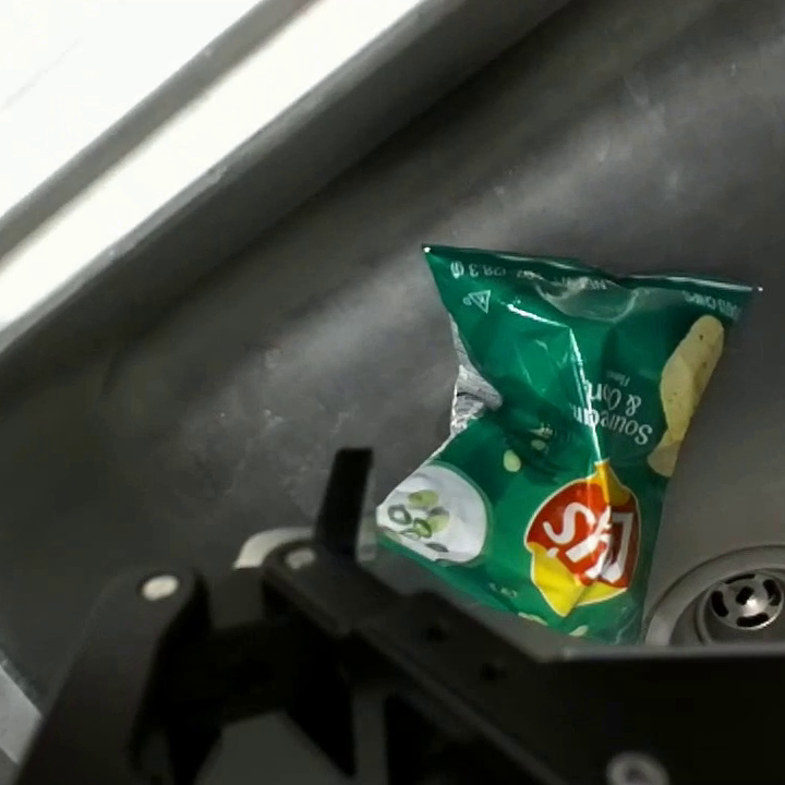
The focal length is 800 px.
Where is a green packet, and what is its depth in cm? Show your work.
Location: (521, 514)
Edge pixels: (523, 616), (589, 267)
Apparent size = sqrt((589 - 523)^2 + (616 - 267)^2) = 355 px
Real size: about 12.3 cm
Depth = focal length * real size / apparent size = 800 * 12.3 / 355 = 27.7 cm
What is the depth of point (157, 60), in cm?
17.8
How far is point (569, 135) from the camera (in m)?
0.294
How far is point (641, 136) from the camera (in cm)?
29.2
